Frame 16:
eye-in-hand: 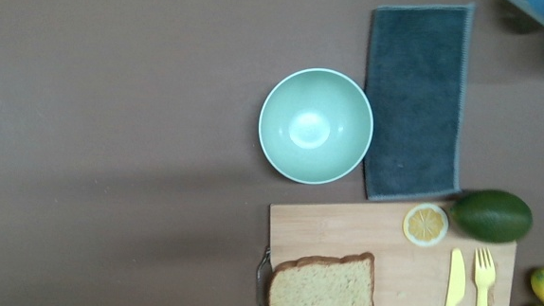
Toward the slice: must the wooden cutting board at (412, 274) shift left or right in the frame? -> Left
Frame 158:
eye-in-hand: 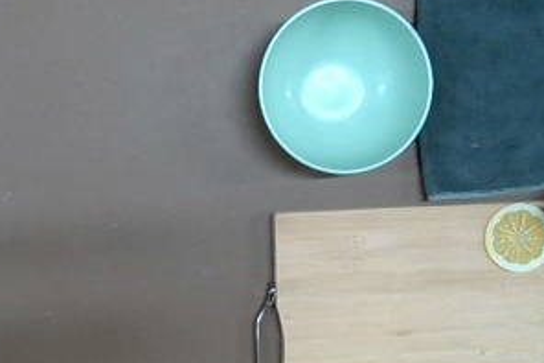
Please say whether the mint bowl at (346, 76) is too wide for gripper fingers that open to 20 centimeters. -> No
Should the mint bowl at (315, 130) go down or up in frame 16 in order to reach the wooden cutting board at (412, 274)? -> Down
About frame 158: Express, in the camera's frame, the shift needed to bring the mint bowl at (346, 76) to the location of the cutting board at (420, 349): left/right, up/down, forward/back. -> 6.8 centimeters to the right, 22.6 centimeters down, 2.3 centimeters forward
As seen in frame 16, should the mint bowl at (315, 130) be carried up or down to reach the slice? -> Down
